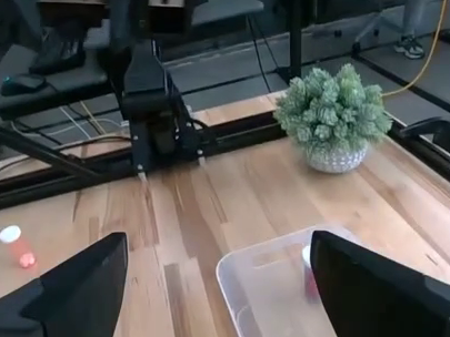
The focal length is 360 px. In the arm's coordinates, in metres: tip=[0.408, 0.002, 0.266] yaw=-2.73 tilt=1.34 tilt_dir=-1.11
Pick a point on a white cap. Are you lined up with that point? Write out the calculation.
White cap: pixel (10, 233)
Spot straight below the gripper: below the picture
Error right in the picture ≈ -0.288 m
Error up in the picture ≈ 0.272 m
Picture right, in the arm's axes = (cos(yaw), sin(yaw)) = (cos(-2.73), sin(-2.73)) = (-0.916, -0.400)
Picture up, in the arm's axes = (-sin(yaw), cos(yaw)) = (0.400, -0.916)
Move = error right × picture right + error up × picture up = -0.288 × (-0.916, -0.400) + 0.272 × (0.400, -0.916) = (0.373, -0.134) m
Goal = tip + move = (0.408, 0.002) + (0.373, -0.134) = (0.781, -0.132) m
Distance to move = √(0.373² + (-0.134)²) = 0.396 m
Lined up (within 0.02 m)? 0.396 ≥ 0.02, so no
